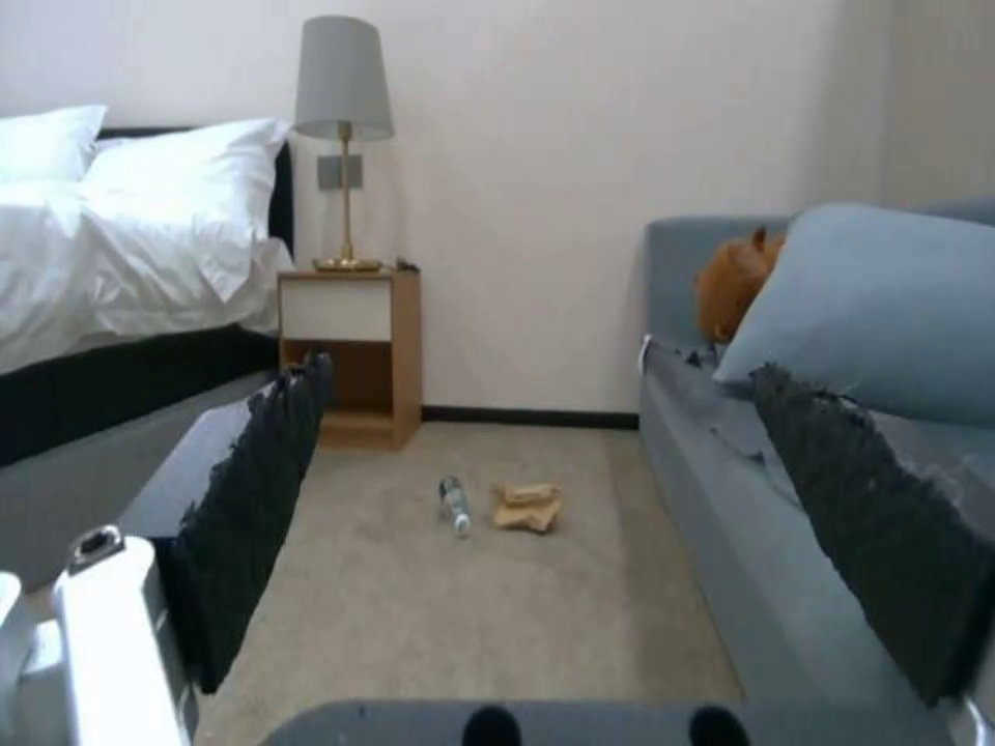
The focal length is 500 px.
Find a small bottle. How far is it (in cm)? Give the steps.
Position in the image: (452, 504)
Edges: (446, 477), (465, 534)
Size in pixels = sqrt((465 - 446)^2 + (534 - 477)^2) = 60 px
Physical size: about 13.6 cm
Distance from the camera = focal length * physical size / size in pixels = 500 * 13.6 / 60 = 113.3 cm
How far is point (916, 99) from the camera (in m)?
1.505
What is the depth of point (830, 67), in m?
1.643
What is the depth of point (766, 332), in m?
0.789
